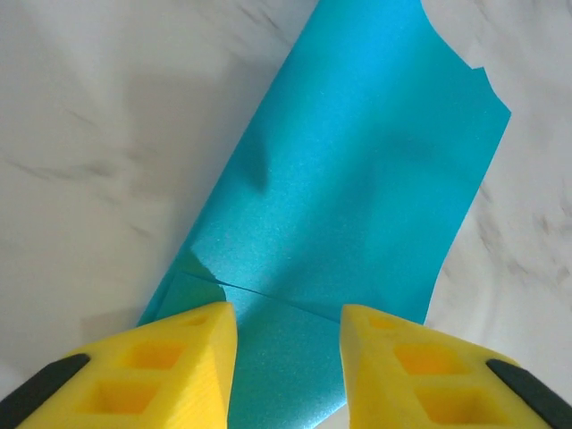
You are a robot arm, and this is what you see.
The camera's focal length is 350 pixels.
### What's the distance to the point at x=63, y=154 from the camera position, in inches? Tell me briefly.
About 2.8 inches.

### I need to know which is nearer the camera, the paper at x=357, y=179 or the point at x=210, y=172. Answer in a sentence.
It looks like the point at x=210, y=172 is nearer.

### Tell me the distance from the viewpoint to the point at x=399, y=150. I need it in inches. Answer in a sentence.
I'd estimate 4.6 inches.

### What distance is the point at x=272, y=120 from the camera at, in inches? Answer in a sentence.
That's 3.6 inches.

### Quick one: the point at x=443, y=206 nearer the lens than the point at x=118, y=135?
No

